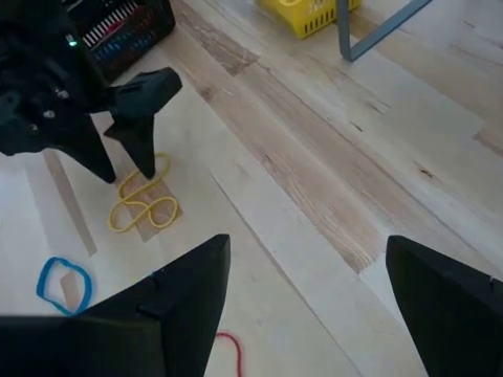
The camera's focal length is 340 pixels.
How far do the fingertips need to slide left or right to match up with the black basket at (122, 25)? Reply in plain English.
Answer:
With respect to the gripper tips, the lateral displacement of the black basket at (122, 25) is 19.8 cm left.
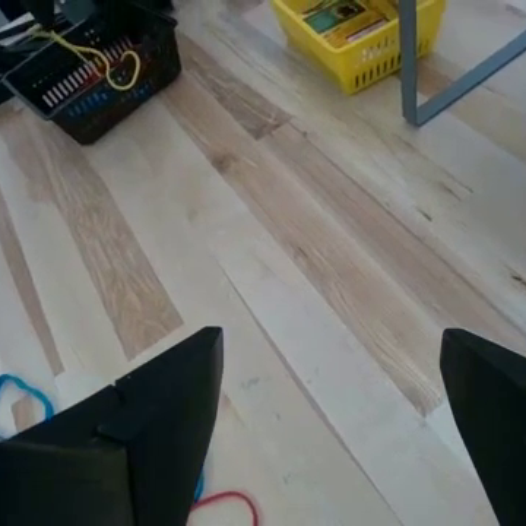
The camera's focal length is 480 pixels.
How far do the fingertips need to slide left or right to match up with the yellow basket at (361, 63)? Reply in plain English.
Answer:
With respect to the gripper tips, the lateral displacement of the yellow basket at (361, 63) is 4.8 cm right.
